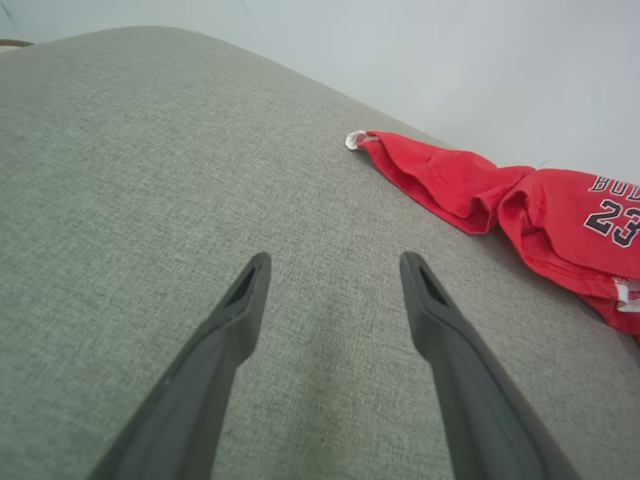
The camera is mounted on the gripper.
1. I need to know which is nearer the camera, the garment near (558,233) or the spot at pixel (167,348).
the spot at pixel (167,348)
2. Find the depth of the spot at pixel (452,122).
51.5 centimetres
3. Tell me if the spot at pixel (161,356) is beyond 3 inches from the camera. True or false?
true
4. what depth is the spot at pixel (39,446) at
9.8 centimetres
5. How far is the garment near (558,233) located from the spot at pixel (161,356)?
24.0 centimetres
